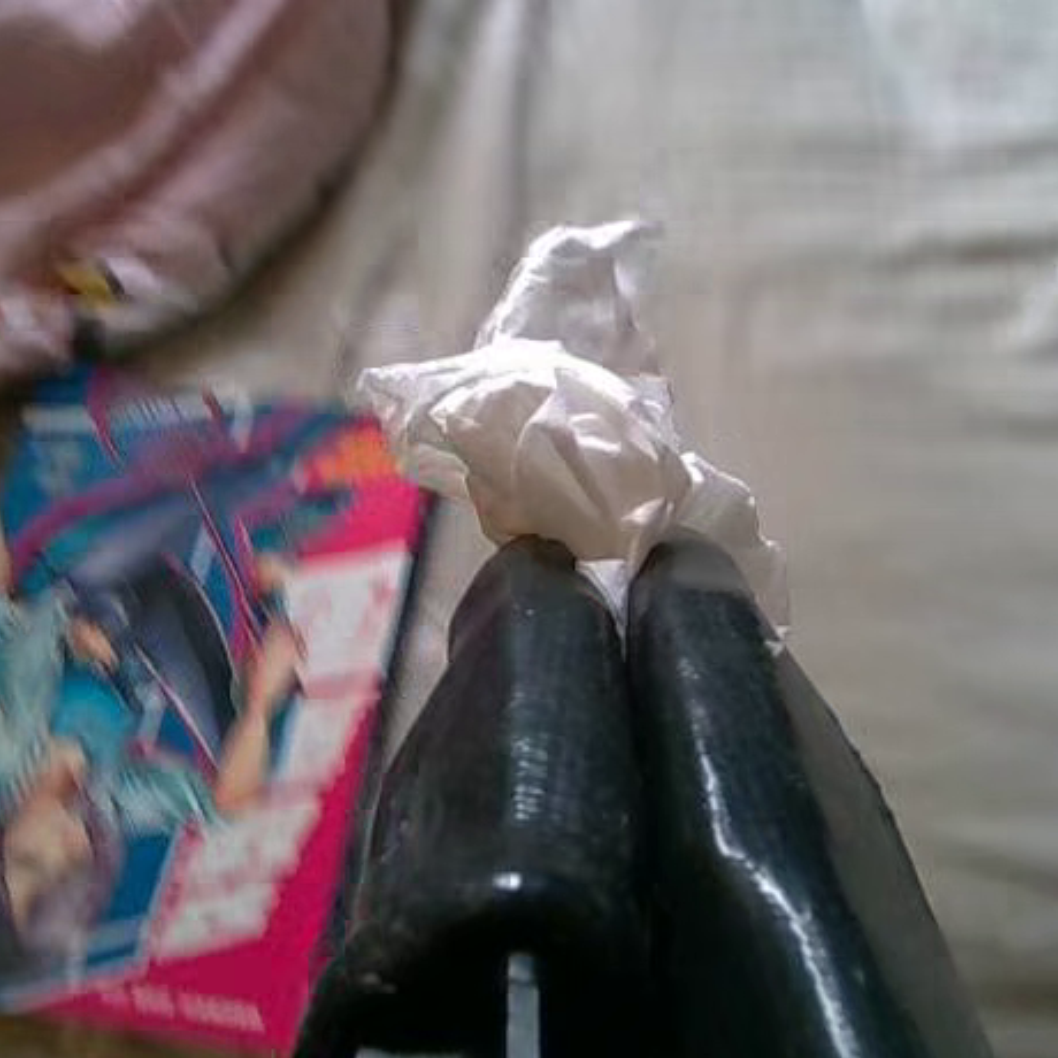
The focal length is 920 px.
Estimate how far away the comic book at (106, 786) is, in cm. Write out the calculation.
Real span ≈ 20.5 cm
Endpoints: (55, 1015), (196, 394)
Span in the image = √((196 - 55)² + (1015 - 394)²) = 637 px
Distance from the camera = focal length × real span / span in the image = 920 × 20.5 / 637 = 29.6 cm
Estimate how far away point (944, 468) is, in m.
0.340
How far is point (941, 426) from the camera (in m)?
0.347
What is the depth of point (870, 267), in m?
0.377
